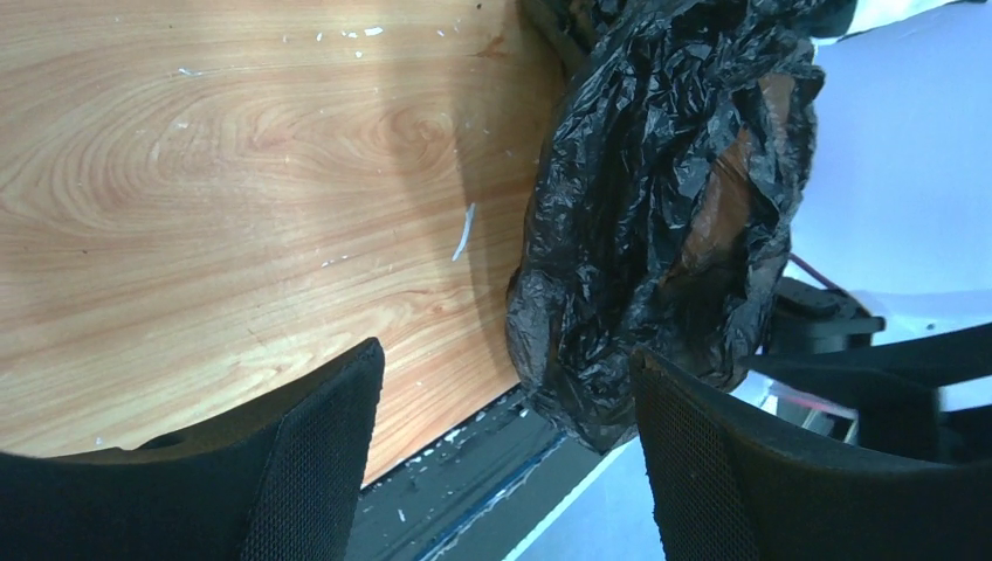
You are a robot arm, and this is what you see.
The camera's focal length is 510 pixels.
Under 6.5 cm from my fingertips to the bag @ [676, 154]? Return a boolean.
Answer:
False
